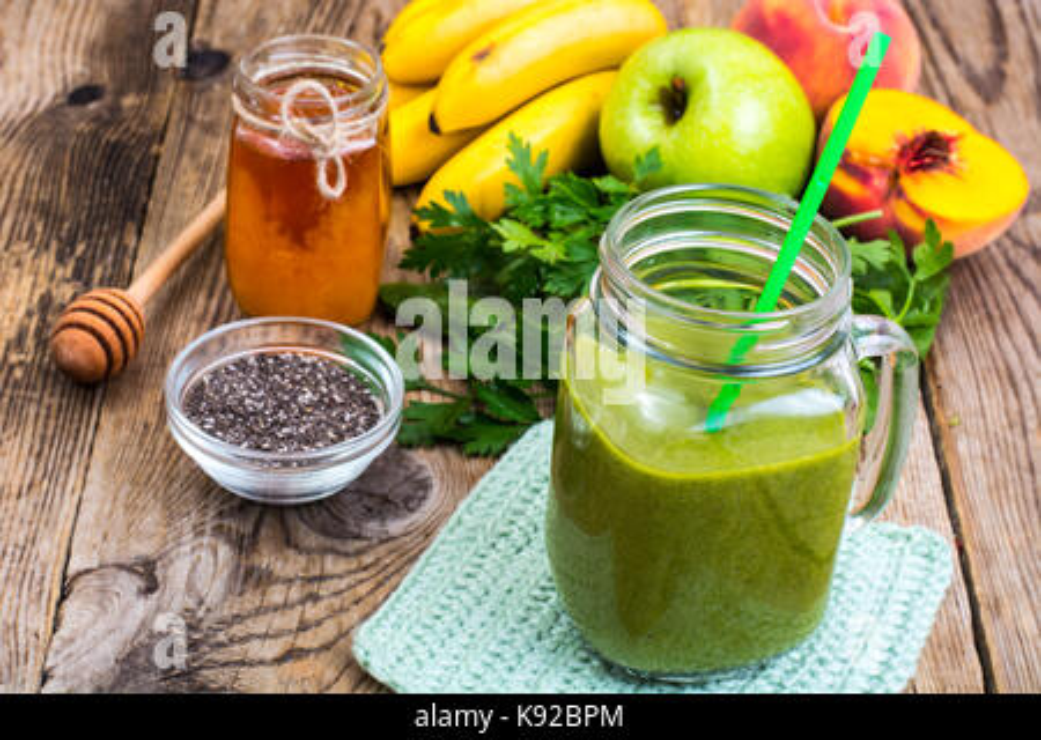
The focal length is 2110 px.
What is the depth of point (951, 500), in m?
0.719
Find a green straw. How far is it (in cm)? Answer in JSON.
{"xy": [803, 218], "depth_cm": 57.0}
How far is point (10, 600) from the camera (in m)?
0.655
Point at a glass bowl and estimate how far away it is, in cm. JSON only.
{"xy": [285, 465], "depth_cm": 67.9}
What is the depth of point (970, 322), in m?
0.798
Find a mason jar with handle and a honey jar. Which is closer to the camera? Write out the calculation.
Mason jar with handle: pixel (695, 486), depth ≈ 58.4 cm
Honey jar: pixel (308, 179), depth ≈ 73.6 cm
Compare the depths: 58.4 < 73.6
Closer: mason jar with handle
